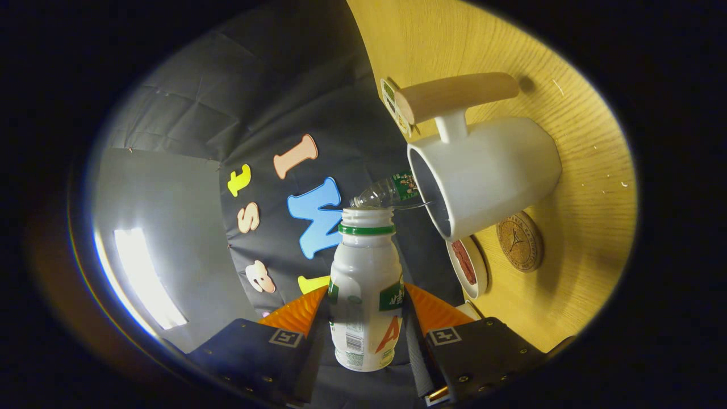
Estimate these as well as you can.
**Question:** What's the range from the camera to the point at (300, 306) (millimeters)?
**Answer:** About 97 millimeters.

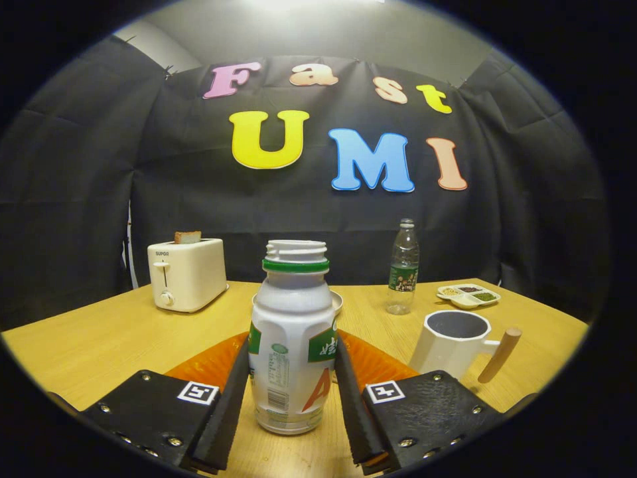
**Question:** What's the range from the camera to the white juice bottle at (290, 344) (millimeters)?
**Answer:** About 93 millimeters.

